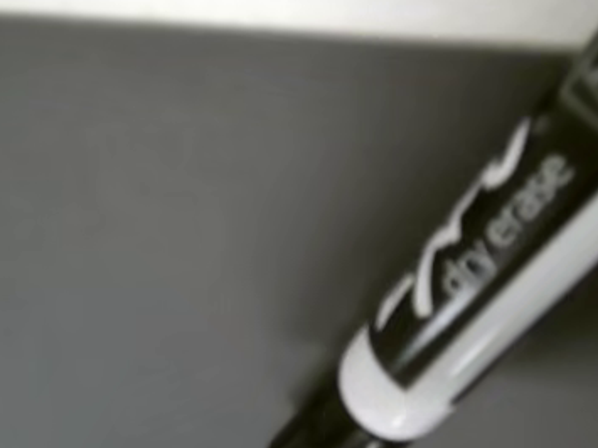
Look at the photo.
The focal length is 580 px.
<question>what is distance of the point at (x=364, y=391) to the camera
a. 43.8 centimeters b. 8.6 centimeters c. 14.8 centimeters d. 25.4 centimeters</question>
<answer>b. 8.6 centimeters</answer>
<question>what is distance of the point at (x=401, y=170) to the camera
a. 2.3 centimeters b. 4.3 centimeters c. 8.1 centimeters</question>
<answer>c. 8.1 centimeters</answer>
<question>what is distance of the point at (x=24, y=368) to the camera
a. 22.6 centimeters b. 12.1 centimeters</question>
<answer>b. 12.1 centimeters</answer>
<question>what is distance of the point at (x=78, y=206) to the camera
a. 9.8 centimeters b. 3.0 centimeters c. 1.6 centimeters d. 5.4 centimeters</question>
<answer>a. 9.8 centimeters</answer>
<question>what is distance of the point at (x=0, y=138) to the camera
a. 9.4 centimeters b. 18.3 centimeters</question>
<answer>a. 9.4 centimeters</answer>
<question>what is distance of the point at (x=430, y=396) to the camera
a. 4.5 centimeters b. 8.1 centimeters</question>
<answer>b. 8.1 centimeters</answer>
